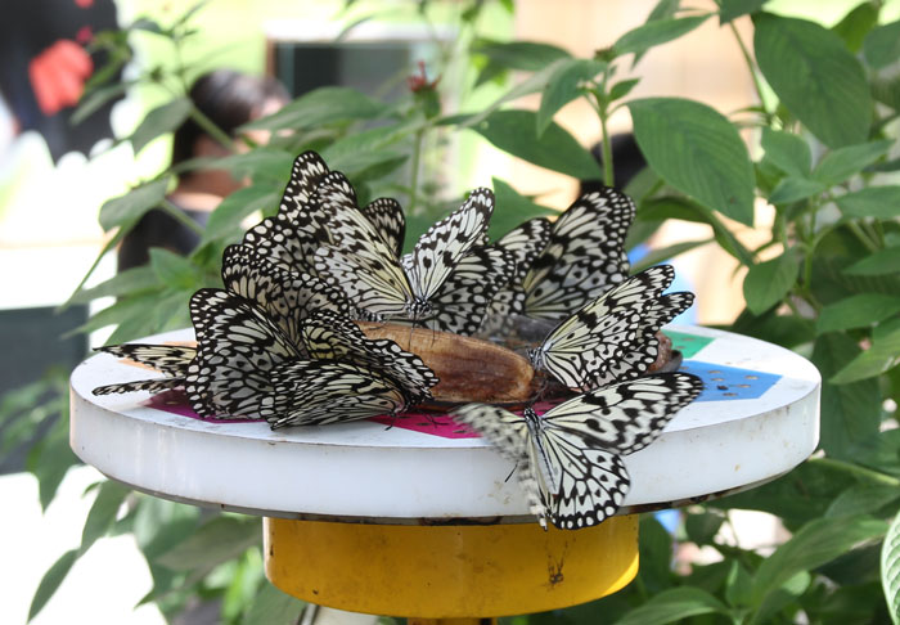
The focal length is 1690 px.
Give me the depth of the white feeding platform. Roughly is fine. ~64 cm
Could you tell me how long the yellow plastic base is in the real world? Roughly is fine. ~16 cm
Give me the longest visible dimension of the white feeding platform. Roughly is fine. ~29 cm
